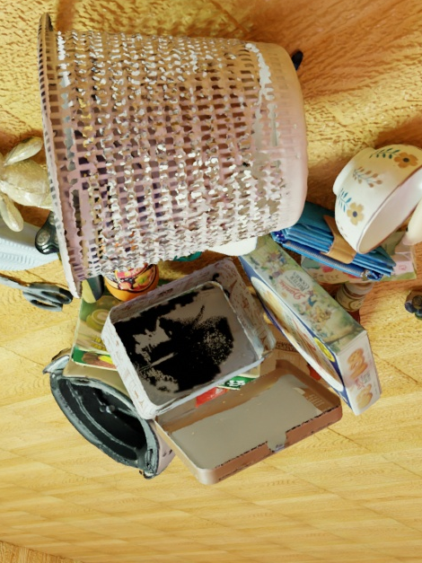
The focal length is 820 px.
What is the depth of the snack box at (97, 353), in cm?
106.8
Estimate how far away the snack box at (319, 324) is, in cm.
95.3
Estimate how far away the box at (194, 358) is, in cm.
94.6
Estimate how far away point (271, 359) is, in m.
1.127
